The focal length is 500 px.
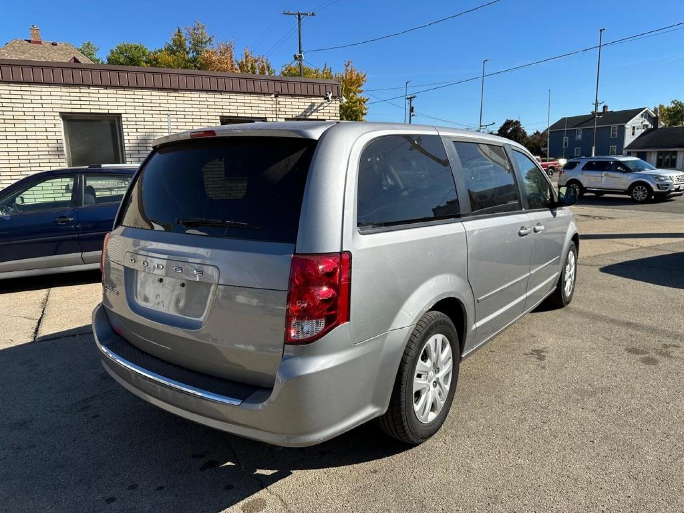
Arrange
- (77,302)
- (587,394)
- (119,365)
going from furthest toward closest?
(77,302)
(587,394)
(119,365)

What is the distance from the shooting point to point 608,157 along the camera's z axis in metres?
20.9

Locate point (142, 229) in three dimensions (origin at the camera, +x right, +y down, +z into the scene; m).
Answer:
(-1.11, -0.15, 2.79)

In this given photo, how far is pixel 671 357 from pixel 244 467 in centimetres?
351

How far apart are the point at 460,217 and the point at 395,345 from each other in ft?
3.45

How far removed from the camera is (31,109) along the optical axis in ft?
29.8

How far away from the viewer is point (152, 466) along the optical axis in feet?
8.95

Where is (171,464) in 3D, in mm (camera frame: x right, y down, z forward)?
(-936, 1139, 2744)

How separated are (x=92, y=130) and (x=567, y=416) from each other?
389 inches

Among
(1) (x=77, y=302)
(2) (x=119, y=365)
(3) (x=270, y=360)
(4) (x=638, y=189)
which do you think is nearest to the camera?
(3) (x=270, y=360)

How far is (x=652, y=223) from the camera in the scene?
12.9 metres

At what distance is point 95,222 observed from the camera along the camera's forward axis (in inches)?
264

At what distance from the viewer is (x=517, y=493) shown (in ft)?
8.04

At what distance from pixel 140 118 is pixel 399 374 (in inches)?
363

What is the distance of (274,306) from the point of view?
7.11ft

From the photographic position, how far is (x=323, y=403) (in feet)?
7.18

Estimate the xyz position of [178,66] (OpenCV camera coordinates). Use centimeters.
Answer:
(-1618, -1876, 4950)

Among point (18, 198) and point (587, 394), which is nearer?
point (587, 394)

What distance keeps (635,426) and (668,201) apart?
20.6 m

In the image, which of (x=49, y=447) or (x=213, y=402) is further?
(x=49, y=447)

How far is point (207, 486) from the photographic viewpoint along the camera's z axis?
2.54 meters

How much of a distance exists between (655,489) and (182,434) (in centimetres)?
258

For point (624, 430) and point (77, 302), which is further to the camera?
point (77, 302)
